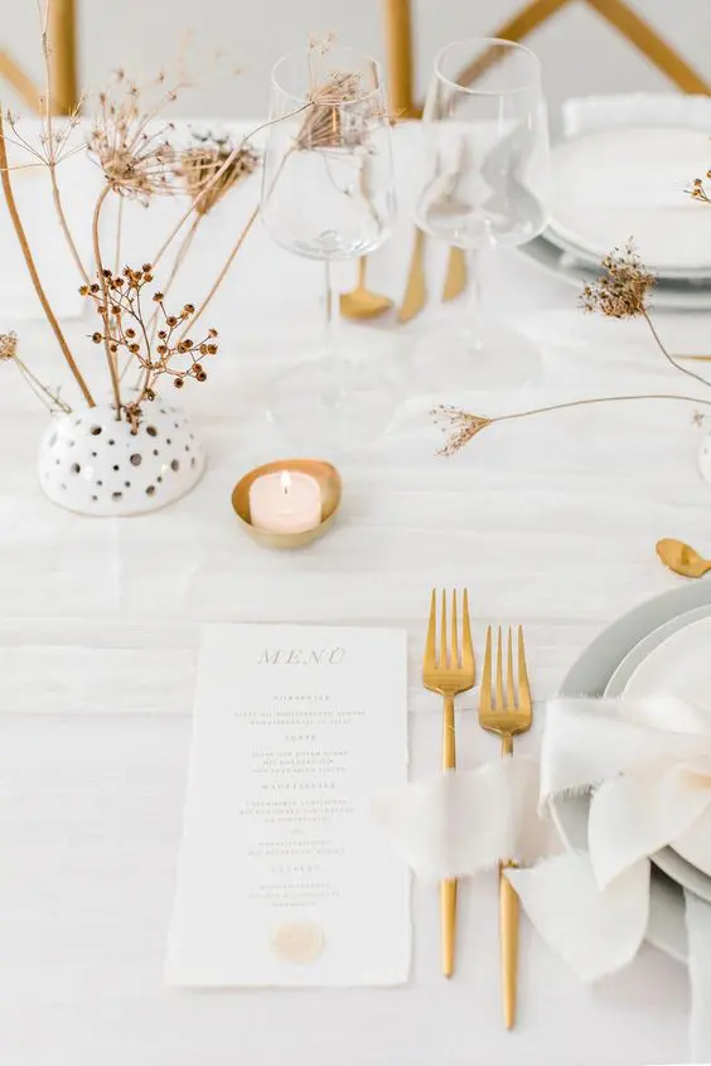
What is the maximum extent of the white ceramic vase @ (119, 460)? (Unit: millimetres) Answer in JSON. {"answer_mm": 86}
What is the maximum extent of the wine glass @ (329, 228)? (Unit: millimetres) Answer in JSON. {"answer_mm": 208}
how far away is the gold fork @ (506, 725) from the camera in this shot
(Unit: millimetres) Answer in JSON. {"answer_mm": 837}
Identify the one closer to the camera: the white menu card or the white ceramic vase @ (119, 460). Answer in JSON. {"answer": "white menu card"}
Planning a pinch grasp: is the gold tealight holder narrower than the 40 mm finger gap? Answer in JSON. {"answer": false}
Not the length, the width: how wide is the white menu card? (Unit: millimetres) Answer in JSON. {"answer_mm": 84}
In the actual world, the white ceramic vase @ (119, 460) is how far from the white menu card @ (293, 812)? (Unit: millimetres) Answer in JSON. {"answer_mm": 225}
